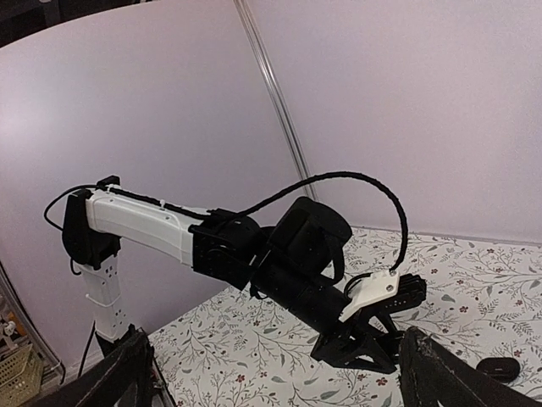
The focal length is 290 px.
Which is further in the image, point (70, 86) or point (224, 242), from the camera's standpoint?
point (70, 86)

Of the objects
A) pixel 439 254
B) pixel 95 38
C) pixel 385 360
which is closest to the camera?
pixel 385 360

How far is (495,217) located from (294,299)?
1.806 feet

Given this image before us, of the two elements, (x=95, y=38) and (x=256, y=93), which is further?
(x=256, y=93)

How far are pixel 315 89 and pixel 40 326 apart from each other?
1072 millimetres

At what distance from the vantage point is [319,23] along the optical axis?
27.40 inches

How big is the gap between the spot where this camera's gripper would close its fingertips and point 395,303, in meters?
0.214

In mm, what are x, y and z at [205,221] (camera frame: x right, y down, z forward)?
(-77, 22, 327)

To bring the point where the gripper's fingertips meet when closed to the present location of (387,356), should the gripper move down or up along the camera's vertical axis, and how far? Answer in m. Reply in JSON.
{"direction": "down", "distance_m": 0.129}

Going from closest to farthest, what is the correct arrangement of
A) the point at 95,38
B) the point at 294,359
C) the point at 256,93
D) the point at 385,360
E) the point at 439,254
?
1. the point at 385,360
2. the point at 294,359
3. the point at 439,254
4. the point at 95,38
5. the point at 256,93

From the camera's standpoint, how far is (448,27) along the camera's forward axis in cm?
44.8

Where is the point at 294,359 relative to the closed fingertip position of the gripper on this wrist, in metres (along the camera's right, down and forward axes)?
(0.039, 0.234, 0.381)

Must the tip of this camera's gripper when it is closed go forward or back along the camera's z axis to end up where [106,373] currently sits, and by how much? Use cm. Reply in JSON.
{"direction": "back", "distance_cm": 2.9}

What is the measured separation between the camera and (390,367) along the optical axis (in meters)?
0.287

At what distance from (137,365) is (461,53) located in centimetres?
68.1

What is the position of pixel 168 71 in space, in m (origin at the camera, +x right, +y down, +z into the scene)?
(-0.310, -0.390, 0.765)

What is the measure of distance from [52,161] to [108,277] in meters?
0.417

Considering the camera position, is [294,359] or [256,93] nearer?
[294,359]

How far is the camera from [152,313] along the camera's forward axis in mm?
760

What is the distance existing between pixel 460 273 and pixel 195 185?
730 millimetres

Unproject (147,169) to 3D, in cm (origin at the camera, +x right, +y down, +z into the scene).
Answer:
(-34.6, -9.3, 75.3)

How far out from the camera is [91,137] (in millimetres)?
659

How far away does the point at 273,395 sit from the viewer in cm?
40.6

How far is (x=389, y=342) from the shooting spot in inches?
12.10

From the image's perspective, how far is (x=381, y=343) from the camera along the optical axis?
0.310 m

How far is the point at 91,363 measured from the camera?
613 millimetres

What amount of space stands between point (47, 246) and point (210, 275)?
0.596 m
